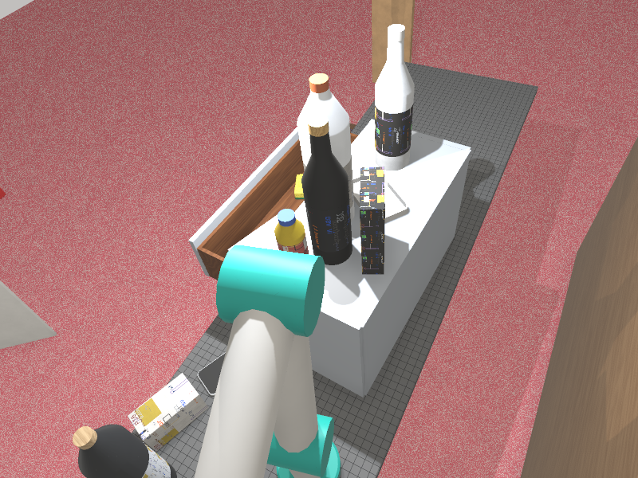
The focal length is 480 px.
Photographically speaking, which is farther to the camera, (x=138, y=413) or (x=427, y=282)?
(x=427, y=282)

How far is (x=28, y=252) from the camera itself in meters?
2.471

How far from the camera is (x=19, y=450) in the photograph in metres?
1.821

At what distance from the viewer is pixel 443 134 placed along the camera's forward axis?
61.55 inches

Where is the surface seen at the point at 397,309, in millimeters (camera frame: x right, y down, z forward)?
(164, 147, 996)

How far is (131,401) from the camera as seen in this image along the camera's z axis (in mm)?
1905

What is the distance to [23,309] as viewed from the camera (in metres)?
1.952

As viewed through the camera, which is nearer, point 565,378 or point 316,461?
point 316,461

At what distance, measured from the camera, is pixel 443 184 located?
1000mm

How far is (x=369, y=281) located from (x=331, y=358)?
20.6cm

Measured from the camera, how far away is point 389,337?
1.029m

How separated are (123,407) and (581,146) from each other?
2.582 meters

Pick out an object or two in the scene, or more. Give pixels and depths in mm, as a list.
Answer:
- bottle [326, 197]: 754 mm
- box [167, 412]: 977 mm

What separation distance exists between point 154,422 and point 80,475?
106.5cm

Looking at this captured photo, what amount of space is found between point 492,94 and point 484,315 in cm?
89.4

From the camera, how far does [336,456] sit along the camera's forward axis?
3.053 feet

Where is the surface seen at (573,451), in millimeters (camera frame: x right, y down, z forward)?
(571, 476, 1070)

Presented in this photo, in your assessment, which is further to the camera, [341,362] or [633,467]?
[341,362]
